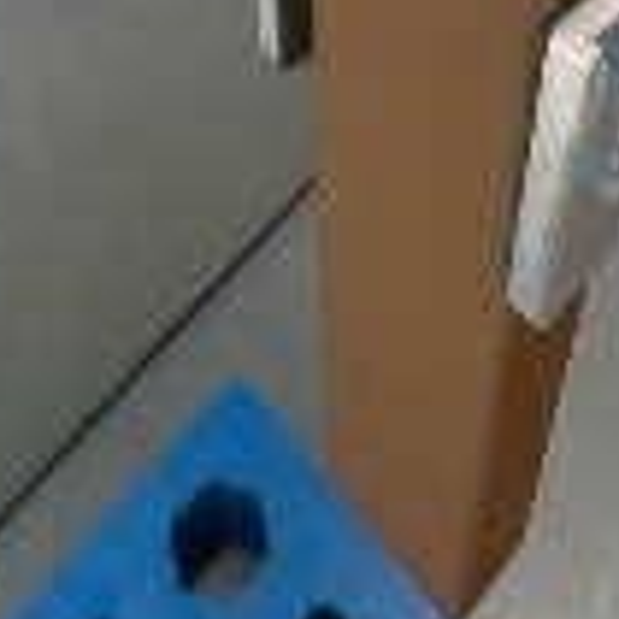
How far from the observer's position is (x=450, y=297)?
15.9 cm

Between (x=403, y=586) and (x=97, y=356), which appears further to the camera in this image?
(x=97, y=356)

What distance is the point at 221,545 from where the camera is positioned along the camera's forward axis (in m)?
0.441

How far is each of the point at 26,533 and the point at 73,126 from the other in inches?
5.94

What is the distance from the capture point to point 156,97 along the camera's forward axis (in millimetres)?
484

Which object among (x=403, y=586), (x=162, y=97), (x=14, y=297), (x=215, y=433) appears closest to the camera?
(x=403, y=586)

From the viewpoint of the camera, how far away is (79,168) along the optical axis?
466mm

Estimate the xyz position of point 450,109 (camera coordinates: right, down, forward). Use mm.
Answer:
(21, -22, 135)

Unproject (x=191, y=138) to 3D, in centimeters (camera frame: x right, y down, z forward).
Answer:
(-6.2, -6.8, 49.4)

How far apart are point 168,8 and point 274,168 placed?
86 mm

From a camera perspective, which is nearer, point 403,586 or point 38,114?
point 403,586

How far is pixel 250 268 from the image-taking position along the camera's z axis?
51.5cm

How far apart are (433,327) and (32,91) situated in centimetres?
33.5

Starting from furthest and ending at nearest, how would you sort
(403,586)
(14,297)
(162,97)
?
(162,97) → (14,297) → (403,586)

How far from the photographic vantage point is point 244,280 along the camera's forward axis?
0.512 m

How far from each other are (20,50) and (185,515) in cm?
18.7

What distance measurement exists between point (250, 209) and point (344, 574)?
0.186 meters

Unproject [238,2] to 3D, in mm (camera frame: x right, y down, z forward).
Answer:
(-38, -124, 504)

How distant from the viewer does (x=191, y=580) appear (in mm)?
430

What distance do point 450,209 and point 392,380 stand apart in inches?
1.93

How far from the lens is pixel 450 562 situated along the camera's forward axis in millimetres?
210

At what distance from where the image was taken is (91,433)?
47.7cm
